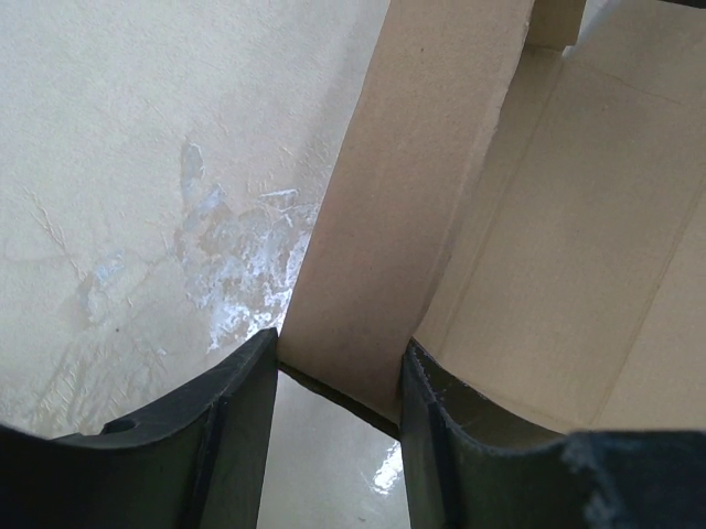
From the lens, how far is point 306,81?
0.757ft

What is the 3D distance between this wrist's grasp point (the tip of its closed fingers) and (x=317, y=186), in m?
0.111

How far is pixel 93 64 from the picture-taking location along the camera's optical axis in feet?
0.785

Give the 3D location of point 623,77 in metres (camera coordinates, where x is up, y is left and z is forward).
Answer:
(0.093, -0.128, 0.207)

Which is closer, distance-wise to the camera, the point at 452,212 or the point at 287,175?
the point at 452,212

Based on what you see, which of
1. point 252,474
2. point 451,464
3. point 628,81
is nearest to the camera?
point 451,464

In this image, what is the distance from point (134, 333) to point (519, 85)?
0.250 meters

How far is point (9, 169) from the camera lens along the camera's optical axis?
24.7 cm

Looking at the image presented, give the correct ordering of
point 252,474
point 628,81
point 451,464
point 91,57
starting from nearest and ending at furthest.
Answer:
point 451,464
point 252,474
point 628,81
point 91,57

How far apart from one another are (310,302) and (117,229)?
170 millimetres

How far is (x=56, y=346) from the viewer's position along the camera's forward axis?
252 mm

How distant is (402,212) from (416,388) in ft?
0.159

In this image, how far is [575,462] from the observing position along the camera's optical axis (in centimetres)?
3.5

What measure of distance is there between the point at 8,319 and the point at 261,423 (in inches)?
8.92

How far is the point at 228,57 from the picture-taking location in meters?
0.233

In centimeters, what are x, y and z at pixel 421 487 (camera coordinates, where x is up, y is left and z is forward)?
(-4.6, -1.3, 9.0)

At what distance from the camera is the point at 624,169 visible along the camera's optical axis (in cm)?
20.8

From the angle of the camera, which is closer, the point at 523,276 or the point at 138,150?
the point at 523,276

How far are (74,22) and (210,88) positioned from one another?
87 millimetres

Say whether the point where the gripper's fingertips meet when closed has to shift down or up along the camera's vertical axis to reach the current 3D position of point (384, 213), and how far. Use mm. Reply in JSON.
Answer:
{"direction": "up", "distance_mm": 40}

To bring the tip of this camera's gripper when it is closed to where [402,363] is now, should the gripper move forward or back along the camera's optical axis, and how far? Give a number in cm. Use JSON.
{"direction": "back", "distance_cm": 2.7}

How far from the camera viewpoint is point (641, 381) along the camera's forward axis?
0.694 ft

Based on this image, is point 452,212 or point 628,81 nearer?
point 452,212

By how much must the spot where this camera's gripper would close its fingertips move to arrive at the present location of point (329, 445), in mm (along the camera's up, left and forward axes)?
(-76, 9, 94)

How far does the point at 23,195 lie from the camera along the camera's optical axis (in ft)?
0.811

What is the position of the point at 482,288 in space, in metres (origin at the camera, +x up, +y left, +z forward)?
(-0.010, -0.062, 0.217)

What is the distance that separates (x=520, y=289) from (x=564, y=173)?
0.201 ft
